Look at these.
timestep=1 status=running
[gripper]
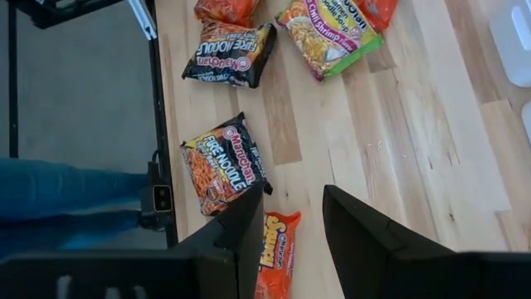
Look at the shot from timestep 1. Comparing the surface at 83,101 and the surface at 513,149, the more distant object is the surface at 83,101.
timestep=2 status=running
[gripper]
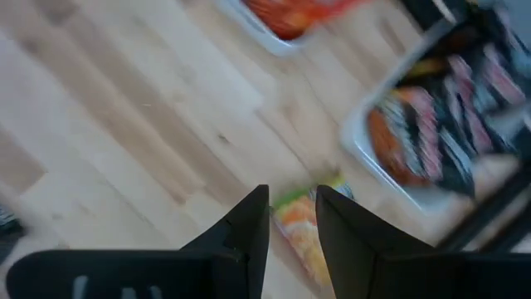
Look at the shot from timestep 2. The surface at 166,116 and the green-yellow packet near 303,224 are 9 inches apart.
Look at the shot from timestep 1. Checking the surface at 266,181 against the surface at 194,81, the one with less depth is the surface at 266,181.
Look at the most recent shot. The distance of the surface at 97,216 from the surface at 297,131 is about 11 inches.
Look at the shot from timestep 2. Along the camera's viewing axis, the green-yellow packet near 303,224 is 13 inches out.
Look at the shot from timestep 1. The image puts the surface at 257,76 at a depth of 17 inches.
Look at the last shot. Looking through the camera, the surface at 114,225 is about 14 inches away.
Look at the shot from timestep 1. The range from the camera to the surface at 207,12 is 18 inches.
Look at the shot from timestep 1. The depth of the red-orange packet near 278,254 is 15 inches.
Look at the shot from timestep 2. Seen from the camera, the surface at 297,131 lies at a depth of 14 inches.
